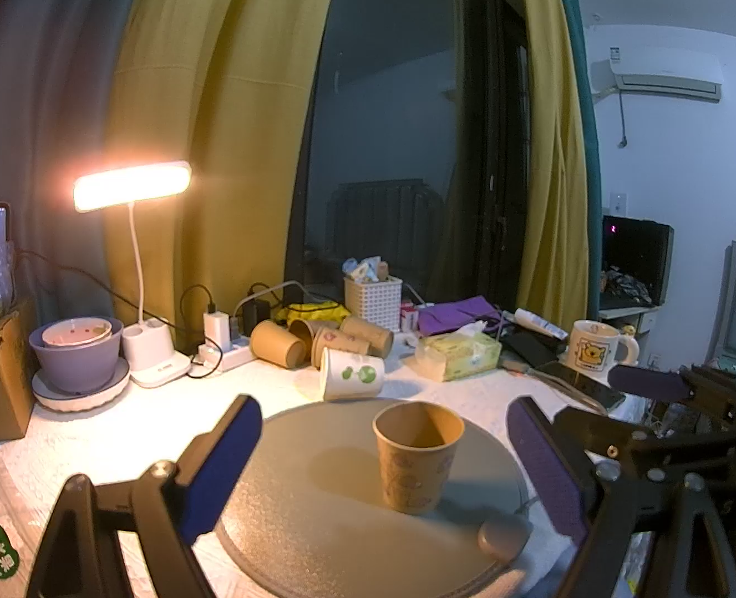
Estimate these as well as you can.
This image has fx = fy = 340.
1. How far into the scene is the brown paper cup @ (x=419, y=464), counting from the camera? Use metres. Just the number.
0.227
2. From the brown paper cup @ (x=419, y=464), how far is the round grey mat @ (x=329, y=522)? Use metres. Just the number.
0.097
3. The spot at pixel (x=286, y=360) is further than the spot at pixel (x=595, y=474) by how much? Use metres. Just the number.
0.460
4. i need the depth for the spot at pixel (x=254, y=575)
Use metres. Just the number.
0.175
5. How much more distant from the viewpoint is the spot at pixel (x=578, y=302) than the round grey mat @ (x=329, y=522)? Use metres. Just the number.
0.864
